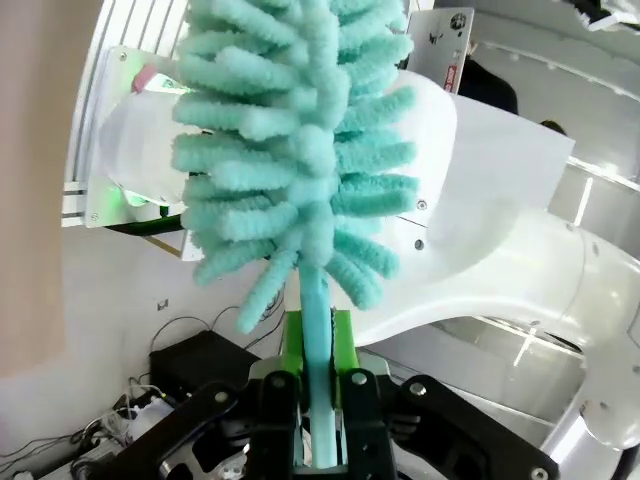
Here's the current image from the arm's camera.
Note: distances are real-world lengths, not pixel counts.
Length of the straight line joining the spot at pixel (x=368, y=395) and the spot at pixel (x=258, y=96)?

92 millimetres.

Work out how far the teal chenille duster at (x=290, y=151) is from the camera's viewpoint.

95 millimetres.

